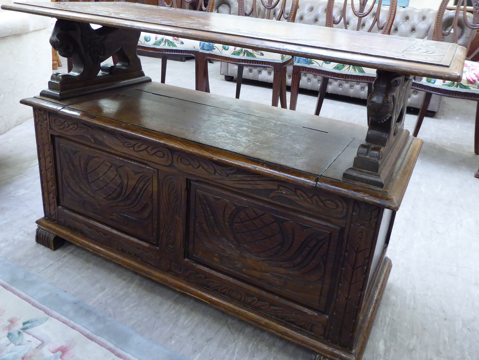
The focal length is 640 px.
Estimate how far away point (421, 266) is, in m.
2.115
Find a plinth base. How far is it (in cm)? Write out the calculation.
Location: (90, 88)
Opposite edges: (41, 95), (151, 79)
Size in pixels = sqrt((151 - 41)^2 + (95 - 79)^2) = 111 px
True size: about 34.2 cm
Distance from the camera = focal length * true size / size in pixels = 640 * 34.2 / 111 = 197.2 cm
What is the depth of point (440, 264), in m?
2.126
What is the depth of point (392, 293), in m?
1.976
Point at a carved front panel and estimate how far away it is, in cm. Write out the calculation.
Location: (203, 169)
Opposite edges: (50, 121), (347, 210)
Size in pixels = sqrt((347 - 50)^2 + (210 - 121)^2) = 310 px
True size: about 80.8 cm
Distance from the camera = focal length * true size / size in pixels = 640 * 80.8 / 310 = 166.8 cm
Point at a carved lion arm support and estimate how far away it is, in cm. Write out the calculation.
Location: (382, 130)
Opposite edges: (369, 184), (396, 72)
Size in pixels = sqrt((396 - 369)^2 + (184 - 72)^2) = 115 px
True size: about 27.0 cm
Distance from the camera = focal length * true size / size in pixels = 640 * 27.0 / 115 = 150.3 cm
